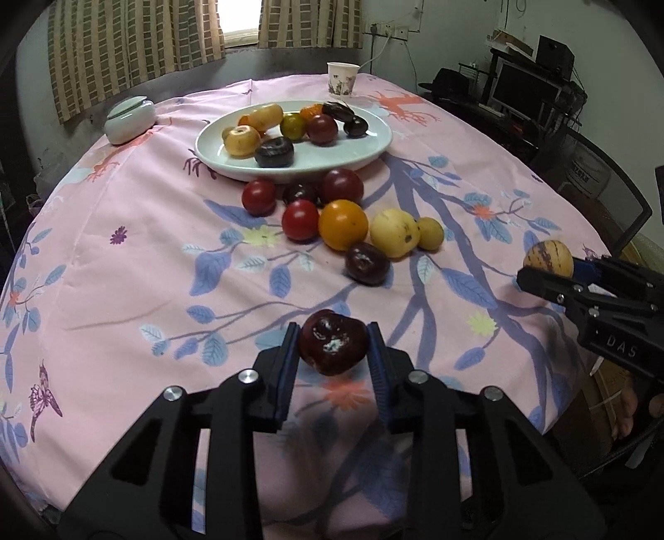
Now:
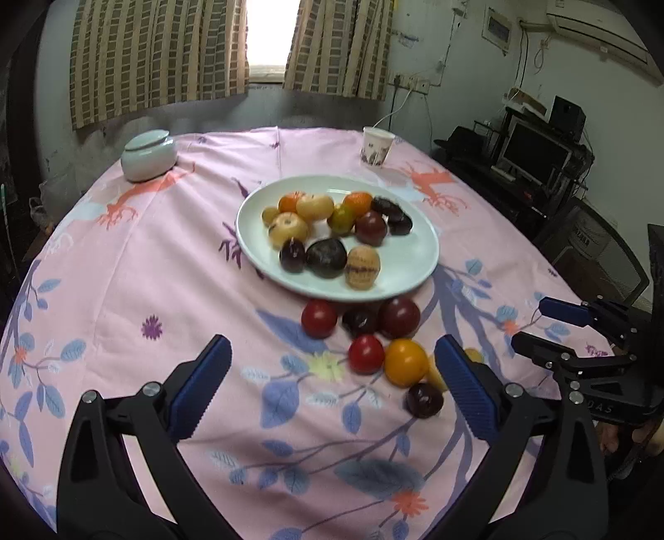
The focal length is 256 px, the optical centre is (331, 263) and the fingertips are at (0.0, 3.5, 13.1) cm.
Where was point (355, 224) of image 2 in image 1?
[307, 129]
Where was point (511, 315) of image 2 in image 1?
[483, 201]
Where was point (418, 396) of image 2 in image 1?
[353, 254]
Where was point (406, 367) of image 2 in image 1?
[339, 225]
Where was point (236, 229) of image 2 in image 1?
[195, 147]
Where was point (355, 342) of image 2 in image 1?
[287, 207]
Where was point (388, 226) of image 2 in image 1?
[343, 130]
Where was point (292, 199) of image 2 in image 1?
[247, 116]
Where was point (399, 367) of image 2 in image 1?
[331, 224]
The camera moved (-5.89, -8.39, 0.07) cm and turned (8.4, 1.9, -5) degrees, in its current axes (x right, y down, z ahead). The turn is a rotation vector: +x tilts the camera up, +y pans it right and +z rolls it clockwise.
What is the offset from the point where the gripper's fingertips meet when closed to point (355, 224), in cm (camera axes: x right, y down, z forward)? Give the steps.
Same point in image 1: (307, 129)
Lens distortion: too large to triangulate
Depth by eye ≈ 31.5 cm
Right of the camera = (x − centre x) × depth ÷ focal length = (355 − 331) × 31.5 ÷ 256 = 3.0 cm
Down from the camera = (y − centre y) × depth ÷ focal length = (224 − 263) × 31.5 ÷ 256 = -4.8 cm
Offset = (right, down, depth) − fingertips = (3.0, -4.8, 31.5) − (0.0, 3.5, 13.1) = (3.0, -8.3, 18.4) cm
Is that point where the fingertips would close? no
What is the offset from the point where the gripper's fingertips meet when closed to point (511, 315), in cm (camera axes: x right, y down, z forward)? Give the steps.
Same point in image 1: (483, 201)
Lens distortion: too large to triangulate
Depth by eye ≈ 26.1 cm
Right of the camera ≈ 22.8 cm
Down from the camera ≈ 6.5 cm
Offset = (right, down, depth) − fingertips = (22.8, 6.5, 26.1) − (0.0, 3.5, 13.1) = (22.8, 3.0, 13.0) cm
Is that point where the fingertips would close? no
